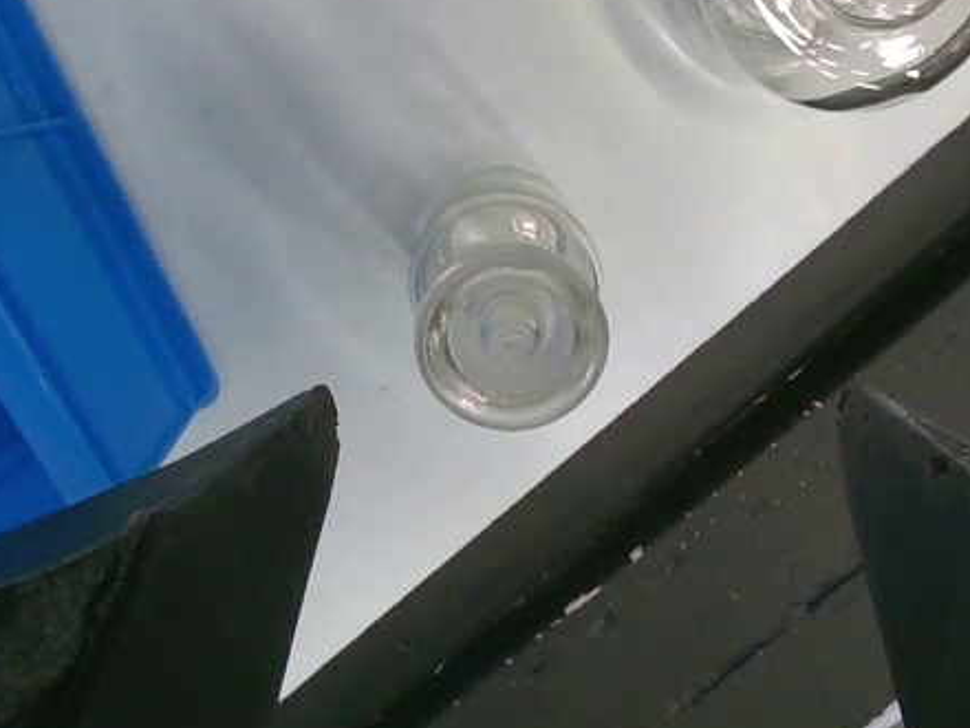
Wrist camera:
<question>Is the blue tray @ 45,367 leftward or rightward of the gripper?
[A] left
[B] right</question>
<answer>A</answer>
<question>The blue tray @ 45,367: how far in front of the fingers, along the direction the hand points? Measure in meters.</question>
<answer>0.019 m</answer>
